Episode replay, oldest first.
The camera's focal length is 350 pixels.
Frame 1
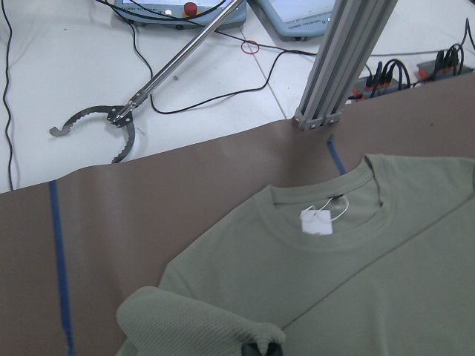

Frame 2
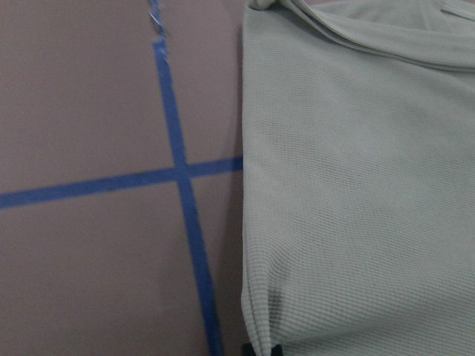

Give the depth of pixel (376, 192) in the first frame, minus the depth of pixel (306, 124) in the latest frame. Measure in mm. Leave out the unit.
254
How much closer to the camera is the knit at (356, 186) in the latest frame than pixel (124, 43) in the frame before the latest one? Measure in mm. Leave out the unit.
517
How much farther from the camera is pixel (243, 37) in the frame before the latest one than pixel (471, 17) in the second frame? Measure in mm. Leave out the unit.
478
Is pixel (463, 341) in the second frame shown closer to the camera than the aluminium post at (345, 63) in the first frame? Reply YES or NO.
YES
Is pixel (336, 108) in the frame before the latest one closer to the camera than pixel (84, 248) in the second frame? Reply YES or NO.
NO
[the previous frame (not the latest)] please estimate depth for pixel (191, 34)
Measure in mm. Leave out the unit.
782
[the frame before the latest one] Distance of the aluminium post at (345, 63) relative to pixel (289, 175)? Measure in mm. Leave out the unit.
168
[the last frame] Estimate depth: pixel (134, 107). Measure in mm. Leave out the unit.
244
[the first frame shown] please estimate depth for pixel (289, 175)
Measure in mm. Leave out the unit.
506
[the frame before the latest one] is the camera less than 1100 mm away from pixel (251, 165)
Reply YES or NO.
YES
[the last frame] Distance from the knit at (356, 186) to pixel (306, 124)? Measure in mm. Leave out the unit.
57
